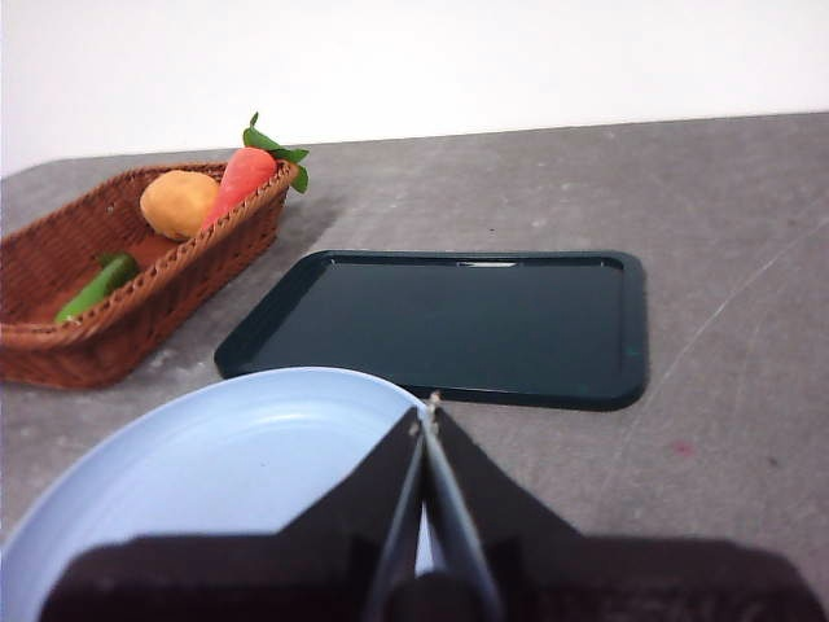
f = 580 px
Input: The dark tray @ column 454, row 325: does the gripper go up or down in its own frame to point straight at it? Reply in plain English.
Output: For pointing at the dark tray @ column 454, row 325, the required vertical shift in the gripper's own frame is down.
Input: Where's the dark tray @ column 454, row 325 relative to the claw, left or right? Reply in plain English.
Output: Right for the dark tray.
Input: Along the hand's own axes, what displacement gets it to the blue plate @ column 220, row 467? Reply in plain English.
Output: 10.6 cm left, 11.5 cm down and 14.1 cm forward in the gripper frame.
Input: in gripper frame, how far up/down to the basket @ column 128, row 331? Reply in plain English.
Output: The up/down offset of the basket @ column 128, row 331 from the tool axis, in the gripper frame, is 7.4 cm down.
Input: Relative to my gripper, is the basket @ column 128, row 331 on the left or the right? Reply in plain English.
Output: My answer: left.
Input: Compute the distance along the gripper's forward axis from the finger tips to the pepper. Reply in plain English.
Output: 27.3 cm more.
